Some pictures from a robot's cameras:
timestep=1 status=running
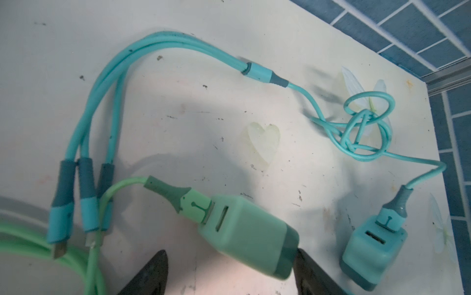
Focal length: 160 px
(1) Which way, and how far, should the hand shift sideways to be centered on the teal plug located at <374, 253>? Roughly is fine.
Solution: right 0.11m
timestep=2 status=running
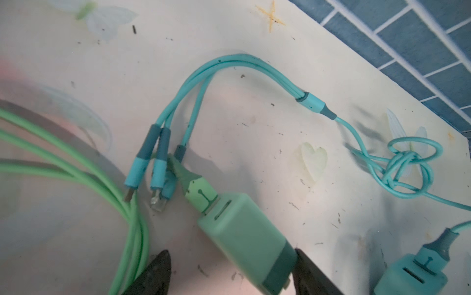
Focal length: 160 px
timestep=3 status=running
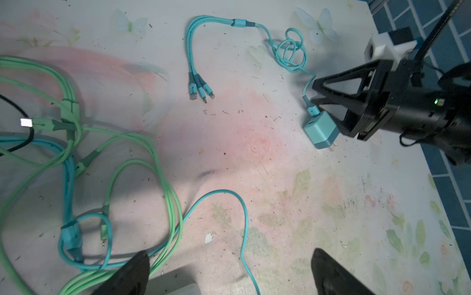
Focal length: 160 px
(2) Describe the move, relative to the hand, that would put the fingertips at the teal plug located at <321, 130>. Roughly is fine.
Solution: right 0.15m, up 0.01m and forward 0.19m
